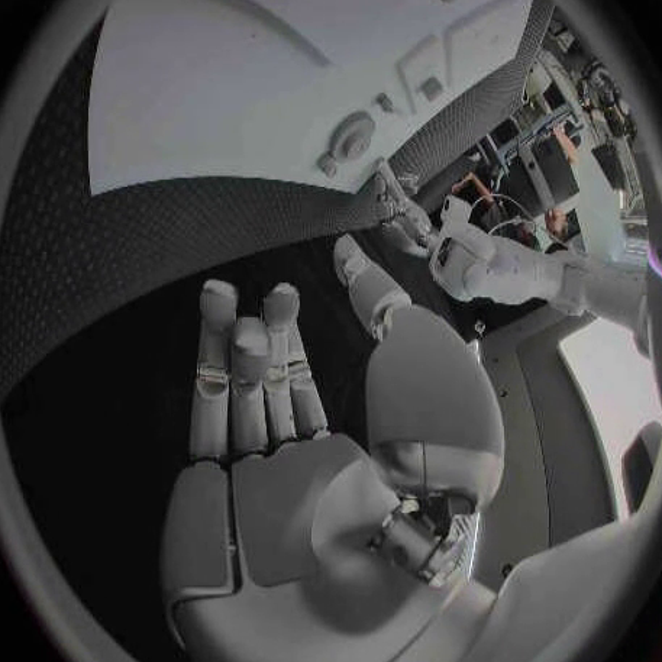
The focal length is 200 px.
farther from lens, pixel <345, 177> or pixel <307, 222>	pixel <307, 222>
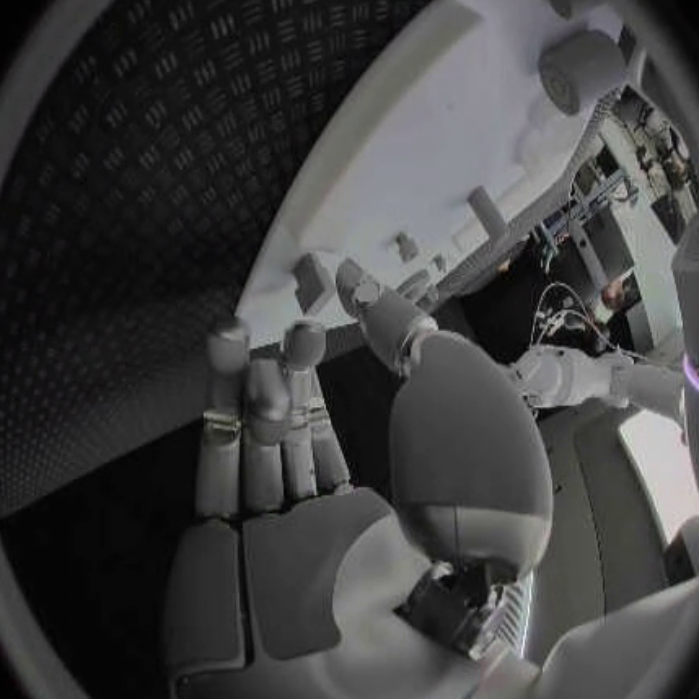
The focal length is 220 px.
farther from lens, pixel <268, 300> or pixel <253, 224>	pixel <268, 300>
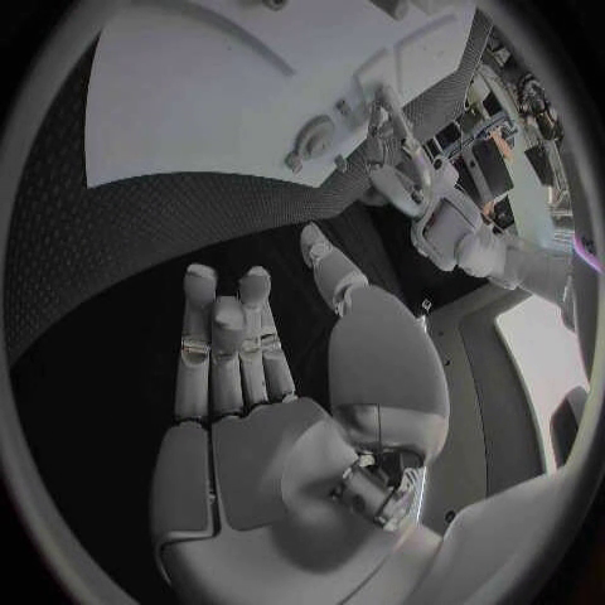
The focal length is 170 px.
farther from lens, pixel <290, 164> or pixel <163, 222>	pixel <290, 164>
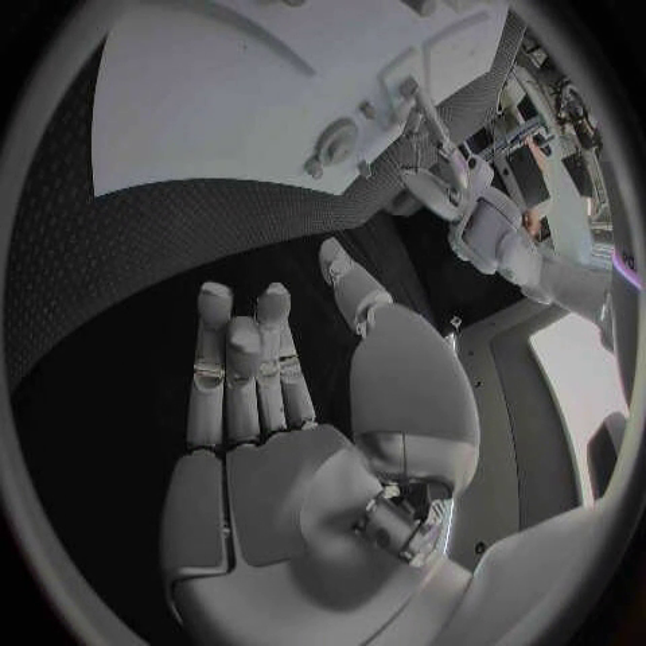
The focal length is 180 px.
farther from lens, pixel <380, 164> or pixel <268, 147>	pixel <380, 164>
